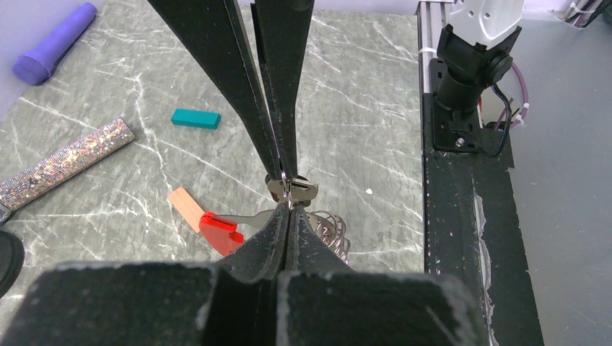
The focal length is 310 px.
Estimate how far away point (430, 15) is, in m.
0.631
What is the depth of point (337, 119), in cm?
50.3
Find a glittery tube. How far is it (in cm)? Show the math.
Pixel: (24, 187)
Edge pixels: (51, 154), (67, 178)
Size in pixels = √((67 − 51)² + (178 − 154)²) = 29 px
True size ≈ 4.0 cm
Distance from the camera = focal length × true size / size in pixels = 310 × 4.0 / 29 = 42.8 cm
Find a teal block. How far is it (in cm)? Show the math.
Pixel: (192, 118)
Edge pixels: (172, 116), (219, 121)
Size in pixels = √((219 − 172)² + (121 − 116)²) = 47 px
True size ≈ 8.0 cm
Distance from the camera = focal length × true size / size in pixels = 310 × 8.0 / 47 = 52.8 cm
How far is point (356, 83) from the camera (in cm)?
54.3
